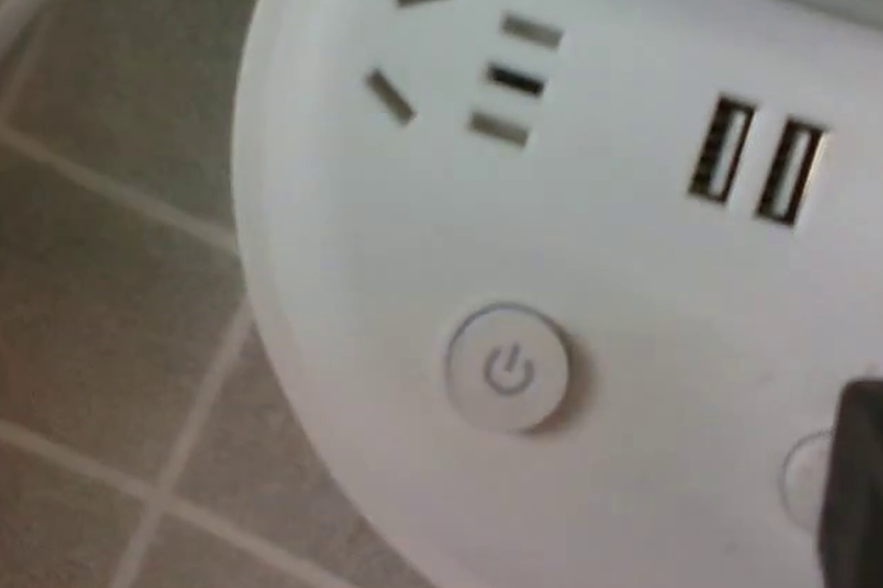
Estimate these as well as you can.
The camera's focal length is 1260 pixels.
**How wide is the plain round button at column 509, row 352, so I know how far to open the claw?**
1.5 cm

